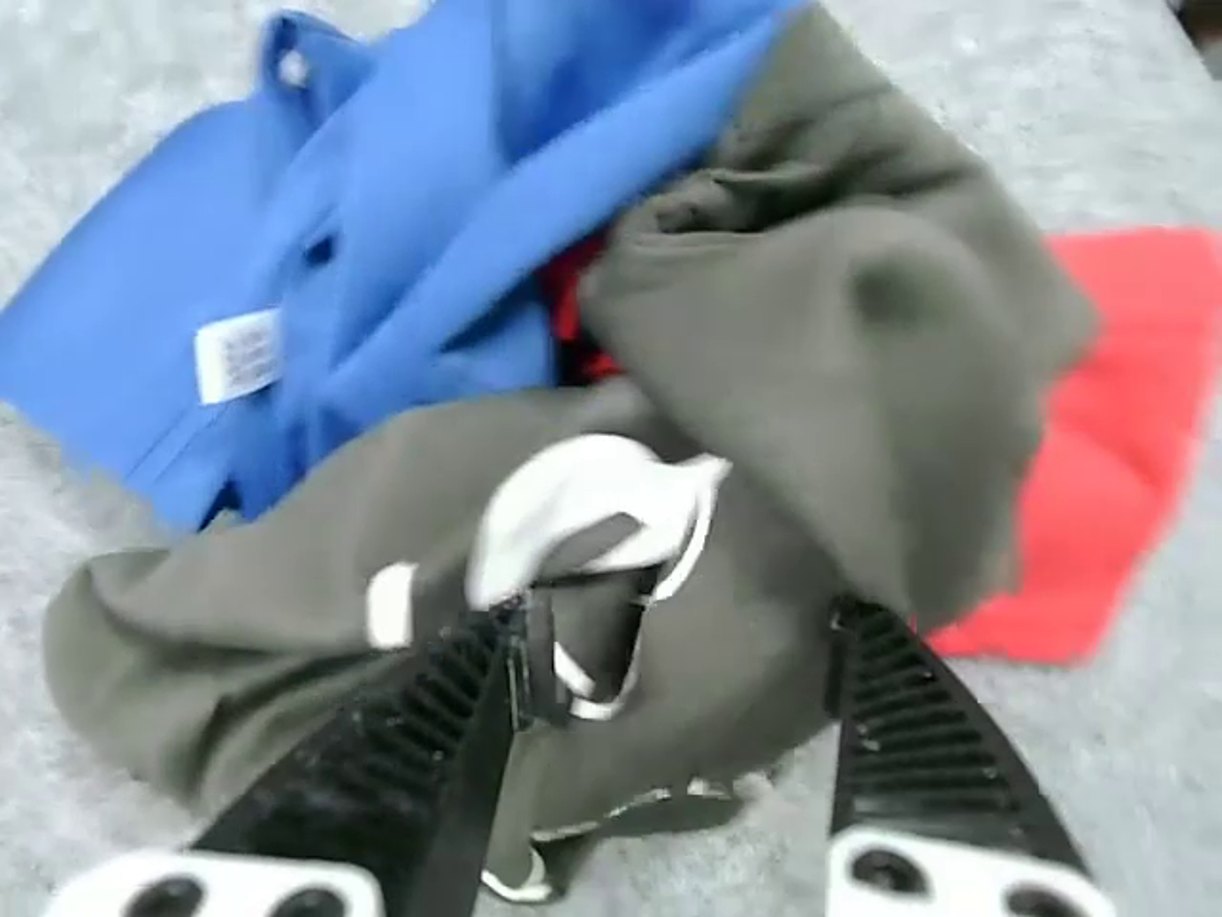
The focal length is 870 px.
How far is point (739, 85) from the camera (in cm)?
15.3
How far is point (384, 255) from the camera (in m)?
0.151
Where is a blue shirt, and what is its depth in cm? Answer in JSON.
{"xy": [382, 211], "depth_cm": 15.1}
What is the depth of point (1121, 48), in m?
0.262
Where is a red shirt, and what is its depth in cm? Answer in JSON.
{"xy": [1117, 421], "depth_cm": 22.1}
